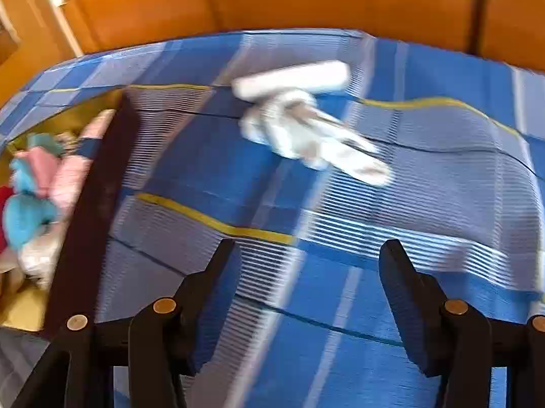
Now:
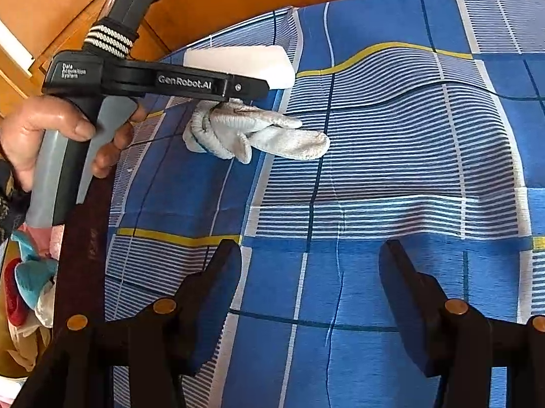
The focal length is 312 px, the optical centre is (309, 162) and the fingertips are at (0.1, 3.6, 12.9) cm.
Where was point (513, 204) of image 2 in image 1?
[533, 263]
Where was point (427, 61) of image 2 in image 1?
[483, 127]
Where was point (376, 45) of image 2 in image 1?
[441, 97]
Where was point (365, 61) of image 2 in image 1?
[429, 109]
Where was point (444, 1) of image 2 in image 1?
[504, 78]
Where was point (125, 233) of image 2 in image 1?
[149, 199]
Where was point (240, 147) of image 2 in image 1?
[313, 152]
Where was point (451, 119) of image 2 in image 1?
[497, 183]
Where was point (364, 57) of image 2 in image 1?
[428, 105]
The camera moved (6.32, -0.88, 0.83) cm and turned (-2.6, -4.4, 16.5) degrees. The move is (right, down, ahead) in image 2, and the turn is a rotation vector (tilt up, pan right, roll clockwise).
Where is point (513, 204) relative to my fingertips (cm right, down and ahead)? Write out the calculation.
Same point in image 1: (533, 263)
Lens distortion: too large to triangulate
Estimated depth ≈ 13.9 cm
Right of the camera ≈ 10.8 cm
Down from the camera ≈ 2.2 cm
From the fingertips = (right, down, depth) - fingertips = (10.8, 2.2, 13.9) - (0.1, 3.6, 12.9) = (10.7, -1.4, 1.0) cm
Between the fingers? no
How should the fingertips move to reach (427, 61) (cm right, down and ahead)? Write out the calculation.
Same point in image 1: (483, 127)
Lens distortion: too large to triangulate
Estimated depth ≈ 20.5 cm
Right of the camera ≈ 8.5 cm
Down from the camera ≈ -7.2 cm
From the fingertips = (right, down, depth) - fingertips = (8.5, -7.2, 20.5) - (0.1, 3.6, 12.9) = (8.4, -10.8, 7.6) cm
Between the fingers? no
